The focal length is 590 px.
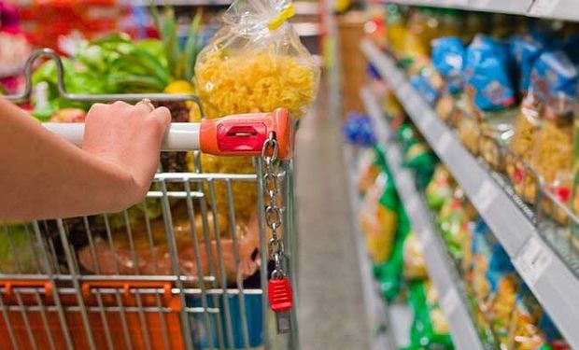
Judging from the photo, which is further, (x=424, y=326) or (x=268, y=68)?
(x=424, y=326)

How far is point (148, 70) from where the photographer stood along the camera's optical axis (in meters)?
1.06

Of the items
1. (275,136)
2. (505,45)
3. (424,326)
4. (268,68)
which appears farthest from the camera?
(424,326)

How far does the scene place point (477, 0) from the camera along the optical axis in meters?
1.11

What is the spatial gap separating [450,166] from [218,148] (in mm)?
787

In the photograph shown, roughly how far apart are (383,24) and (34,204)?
8.81ft

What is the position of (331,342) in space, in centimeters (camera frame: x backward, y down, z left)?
(-202, 57, -15)

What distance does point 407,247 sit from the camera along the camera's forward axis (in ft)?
6.36

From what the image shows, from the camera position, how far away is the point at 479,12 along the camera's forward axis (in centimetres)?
181

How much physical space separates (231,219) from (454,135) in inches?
30.3

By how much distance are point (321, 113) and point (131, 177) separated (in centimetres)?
510

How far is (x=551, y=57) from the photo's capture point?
108 cm

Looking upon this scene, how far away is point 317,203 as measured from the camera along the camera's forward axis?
10.6 ft

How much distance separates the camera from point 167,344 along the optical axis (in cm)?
89

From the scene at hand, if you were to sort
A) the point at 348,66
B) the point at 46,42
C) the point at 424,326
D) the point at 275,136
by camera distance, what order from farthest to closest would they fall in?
the point at 348,66 → the point at 46,42 → the point at 424,326 → the point at 275,136

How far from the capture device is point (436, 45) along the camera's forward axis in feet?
5.20

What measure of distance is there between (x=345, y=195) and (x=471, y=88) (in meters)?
2.10

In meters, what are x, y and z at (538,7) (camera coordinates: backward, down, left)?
(-0.84, -0.24, -0.35)

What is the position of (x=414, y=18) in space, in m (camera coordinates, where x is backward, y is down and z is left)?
(-2.38, -0.63, -0.50)

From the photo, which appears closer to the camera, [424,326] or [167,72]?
[167,72]

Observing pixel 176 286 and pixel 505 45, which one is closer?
pixel 176 286

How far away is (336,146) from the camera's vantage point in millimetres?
4363

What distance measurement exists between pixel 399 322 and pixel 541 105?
107 centimetres
